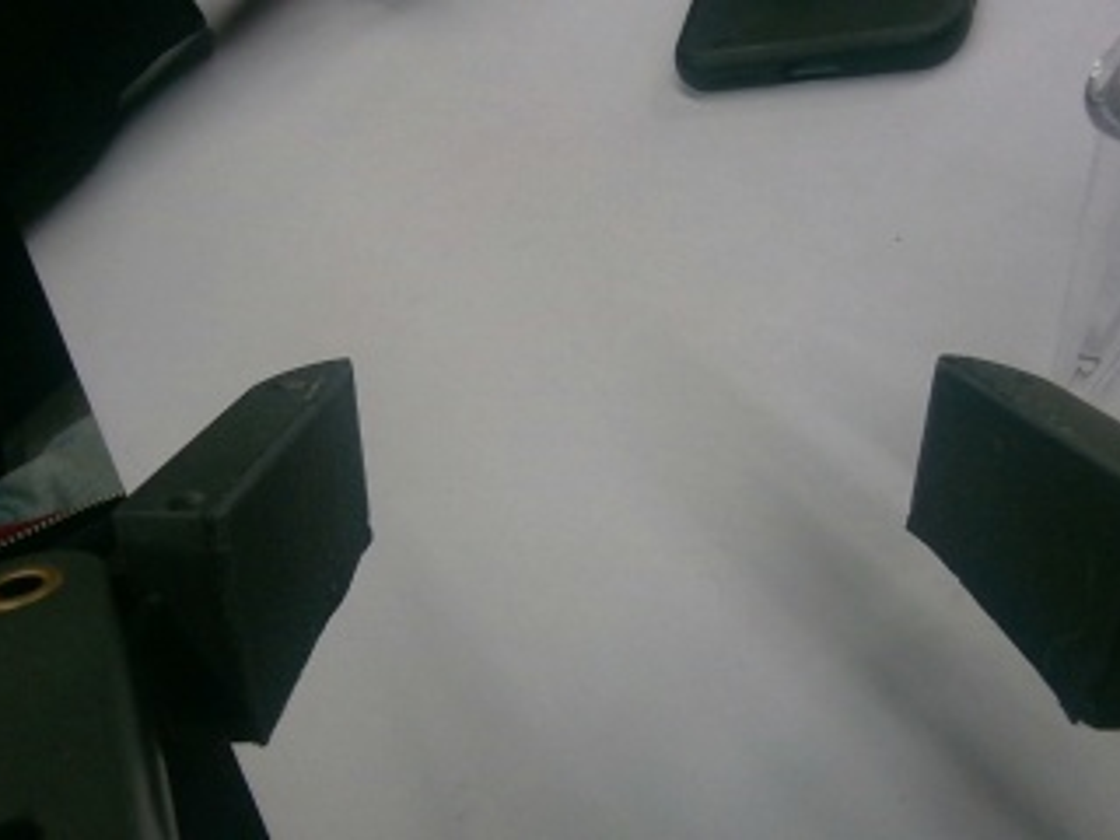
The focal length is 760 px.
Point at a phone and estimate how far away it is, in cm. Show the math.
Pixel: (754, 43)
Edge pixels: (680, 45), (960, 45)
Size in the image = 960 - 680 = 280 px
Physical size ≈ 7.3 cm
Distance = focal length · physical size / size in the image = 760 · 7.3 / 280 = 19.8 cm
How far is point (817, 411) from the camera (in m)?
0.16
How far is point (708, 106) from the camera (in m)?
0.21
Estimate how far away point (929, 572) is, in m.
0.13
